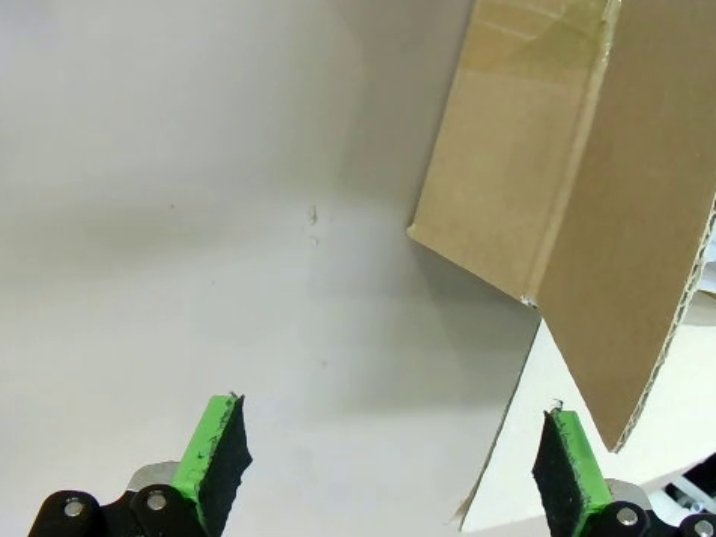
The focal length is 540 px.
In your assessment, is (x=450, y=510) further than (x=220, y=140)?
Yes

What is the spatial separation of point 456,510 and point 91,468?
0.297 m

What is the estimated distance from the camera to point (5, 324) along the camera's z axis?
0.718 feet

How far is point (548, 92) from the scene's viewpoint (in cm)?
23.1

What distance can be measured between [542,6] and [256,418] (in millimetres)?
270

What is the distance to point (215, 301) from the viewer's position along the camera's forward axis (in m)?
0.271

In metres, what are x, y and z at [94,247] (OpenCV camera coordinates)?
(-0.123, -0.011, 0.233)

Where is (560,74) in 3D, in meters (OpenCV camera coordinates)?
(0.091, -0.089, 0.224)

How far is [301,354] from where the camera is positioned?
0.305m

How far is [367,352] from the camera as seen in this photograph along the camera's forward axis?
12.89 inches

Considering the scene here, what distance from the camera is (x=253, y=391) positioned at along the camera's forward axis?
0.969 feet

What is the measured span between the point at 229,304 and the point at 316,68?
0.129 m

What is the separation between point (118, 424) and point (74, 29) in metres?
0.197

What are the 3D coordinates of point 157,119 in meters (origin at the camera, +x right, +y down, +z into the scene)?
(-0.092, -0.069, 0.233)

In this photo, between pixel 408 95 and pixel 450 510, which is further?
pixel 450 510

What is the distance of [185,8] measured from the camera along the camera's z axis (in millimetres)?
224

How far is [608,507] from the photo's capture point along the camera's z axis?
9.6 cm

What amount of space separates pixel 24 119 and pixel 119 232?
0.070m

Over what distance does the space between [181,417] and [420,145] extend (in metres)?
0.203

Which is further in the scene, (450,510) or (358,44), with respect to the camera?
(450,510)

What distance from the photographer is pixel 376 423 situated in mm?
347
